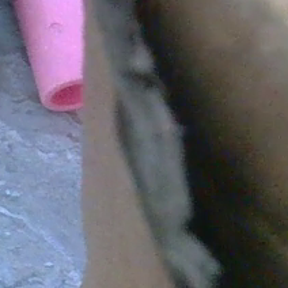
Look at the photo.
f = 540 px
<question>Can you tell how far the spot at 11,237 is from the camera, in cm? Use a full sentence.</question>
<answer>The z-distance from the camera to the spot at 11,237 is 16.2 centimeters.</answer>
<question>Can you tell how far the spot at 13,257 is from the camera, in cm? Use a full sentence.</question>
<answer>The z-distance from the camera to the spot at 13,257 is 15.9 centimeters.</answer>
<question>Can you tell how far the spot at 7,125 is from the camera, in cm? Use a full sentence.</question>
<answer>The z-distance from the camera to the spot at 7,125 is 18.1 centimeters.</answer>
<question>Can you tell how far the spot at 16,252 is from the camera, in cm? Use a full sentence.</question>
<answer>The z-distance from the camera to the spot at 16,252 is 16.0 centimeters.</answer>
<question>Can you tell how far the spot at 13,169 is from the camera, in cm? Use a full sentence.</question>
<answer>The z-distance from the camera to the spot at 13,169 is 17.3 centimeters.</answer>
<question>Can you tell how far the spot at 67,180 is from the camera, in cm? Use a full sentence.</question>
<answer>The z-distance from the camera to the spot at 67,180 is 17.3 centimeters.</answer>
